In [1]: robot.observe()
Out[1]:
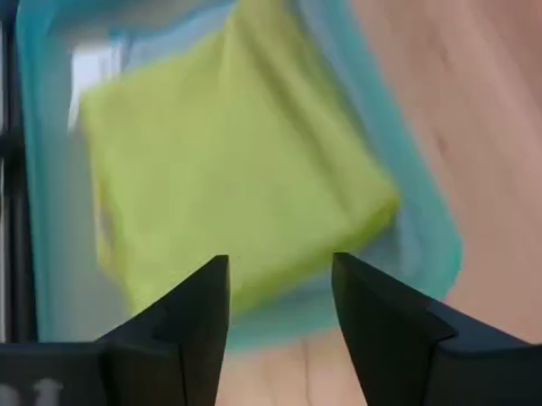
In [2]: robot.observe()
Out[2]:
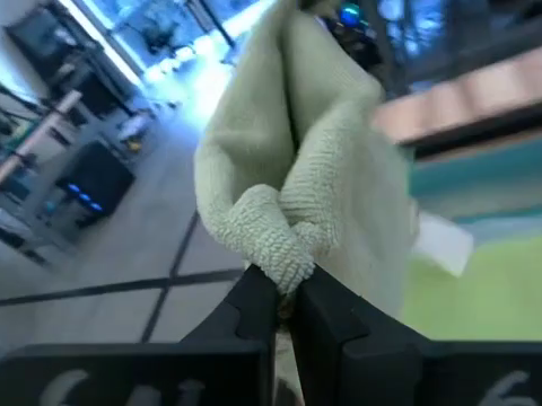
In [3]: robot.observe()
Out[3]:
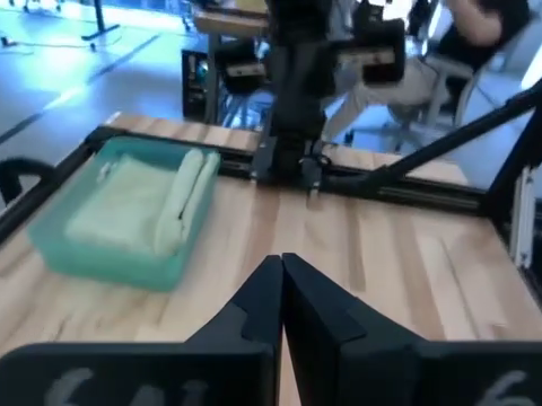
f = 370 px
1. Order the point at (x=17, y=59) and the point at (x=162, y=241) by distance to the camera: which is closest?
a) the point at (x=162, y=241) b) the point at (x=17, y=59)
a
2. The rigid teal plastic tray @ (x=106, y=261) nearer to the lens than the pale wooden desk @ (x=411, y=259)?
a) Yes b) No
a
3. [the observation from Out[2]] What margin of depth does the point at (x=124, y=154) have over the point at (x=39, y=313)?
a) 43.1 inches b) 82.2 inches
a
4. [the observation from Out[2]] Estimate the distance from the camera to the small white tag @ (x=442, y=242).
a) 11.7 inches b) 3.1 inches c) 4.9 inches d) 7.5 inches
a
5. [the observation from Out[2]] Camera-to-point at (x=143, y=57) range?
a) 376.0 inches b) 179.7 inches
b
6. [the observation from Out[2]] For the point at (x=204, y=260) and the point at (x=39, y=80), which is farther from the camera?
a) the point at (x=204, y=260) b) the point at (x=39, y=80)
b
